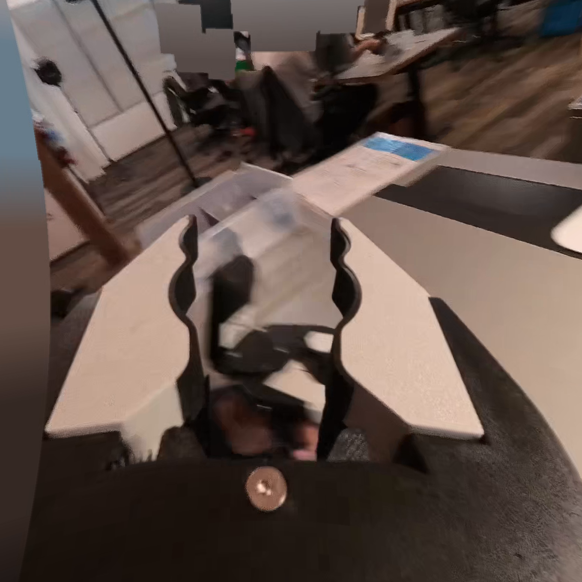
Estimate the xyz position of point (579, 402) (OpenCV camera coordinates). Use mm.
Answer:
(242, 90, 324)

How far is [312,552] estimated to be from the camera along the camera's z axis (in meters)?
0.05

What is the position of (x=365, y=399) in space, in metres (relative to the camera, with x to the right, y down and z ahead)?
(0.014, 0.021, 0.073)

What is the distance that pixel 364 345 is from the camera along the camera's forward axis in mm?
83

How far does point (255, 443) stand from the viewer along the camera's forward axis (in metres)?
0.33

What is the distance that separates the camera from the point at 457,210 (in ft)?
1.81

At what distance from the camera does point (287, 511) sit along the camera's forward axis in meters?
0.05

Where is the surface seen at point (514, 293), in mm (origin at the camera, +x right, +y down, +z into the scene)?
(253, -2, 417)

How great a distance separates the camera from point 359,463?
6.1 centimetres

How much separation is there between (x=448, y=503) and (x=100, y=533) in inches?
1.91

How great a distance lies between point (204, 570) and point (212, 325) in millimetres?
266

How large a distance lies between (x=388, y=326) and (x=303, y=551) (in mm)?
51

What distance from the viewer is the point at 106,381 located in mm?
70

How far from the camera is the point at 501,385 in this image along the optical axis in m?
0.08

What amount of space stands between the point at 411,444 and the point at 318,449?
0.869ft

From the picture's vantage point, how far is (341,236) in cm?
12.2
